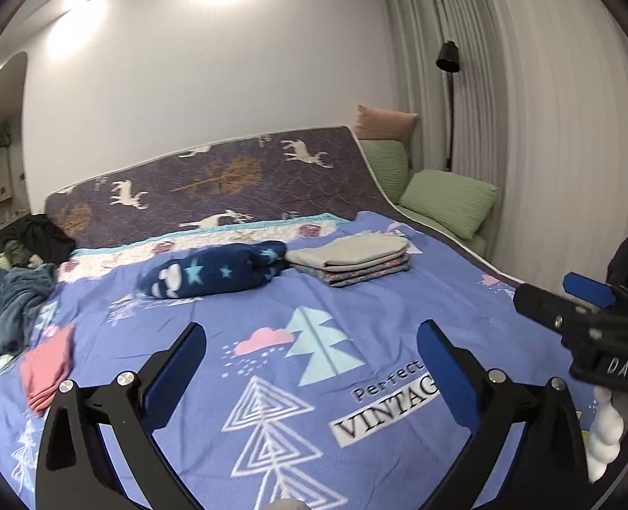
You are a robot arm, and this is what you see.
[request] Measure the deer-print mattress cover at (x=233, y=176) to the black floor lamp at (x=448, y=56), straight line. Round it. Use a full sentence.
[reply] The straight-line distance between the deer-print mattress cover at (x=233, y=176) and the black floor lamp at (x=448, y=56) is 1.22 meters.
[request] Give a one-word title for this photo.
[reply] Laundry
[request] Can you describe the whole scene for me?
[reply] A surface covered with a blue printed cloth has folded and rumpled fabric items lying on it, with a dark deer-print padded cover standing up behind. Black gripper fingers with blue pads reach in from the bottom and right. In the background are a pale wall, light curtains, a black lamp and some green and pink cushions.
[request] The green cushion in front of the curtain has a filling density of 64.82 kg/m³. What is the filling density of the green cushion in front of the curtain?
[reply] The green cushion's filling density is 64.82 kg/m³.
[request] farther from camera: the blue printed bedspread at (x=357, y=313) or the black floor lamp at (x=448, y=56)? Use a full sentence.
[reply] In this photo, of the blue printed bedspread at (x=357, y=313) and the black floor lamp at (x=448, y=56), the more distant one is the black floor lamp.
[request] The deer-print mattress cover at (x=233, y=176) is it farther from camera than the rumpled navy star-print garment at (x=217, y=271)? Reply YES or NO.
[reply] YES
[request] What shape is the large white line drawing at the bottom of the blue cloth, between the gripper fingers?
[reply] A tree made of stacked triangles
